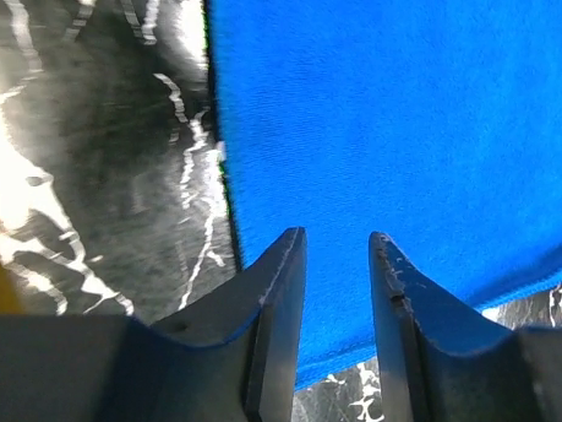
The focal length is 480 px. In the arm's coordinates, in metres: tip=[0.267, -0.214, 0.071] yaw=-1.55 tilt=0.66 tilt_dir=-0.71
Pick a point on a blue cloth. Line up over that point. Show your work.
Blue cloth: pixel (459, 66)
Where the gripper would land: (270, 175)
Gap right in the picture ≈ 0.092 m
Gap up in the picture ≈ 0.040 m
Picture right, in the arm's axes = (cos(yaw), sin(yaw)) = (cos(-1.55), sin(-1.55)) = (0.021, -1.000)
Picture up, in the arm's axes = (-sin(yaw), cos(yaw)) = (1.000, 0.021)
Move = gap right × picture right + gap up × picture up = 0.092 × (0.021, -1.000) + 0.040 × (1.000, 0.021) = (0.042, -0.091) m
Goal = tip + move = (0.267, -0.214) + (0.042, -0.091) = (0.309, -0.305) m
Distance to move = √(0.042² + (-0.091)²) = 0.100 m
Lined up already (within 0.02 m)? 0.100 ≥ 0.02, so no
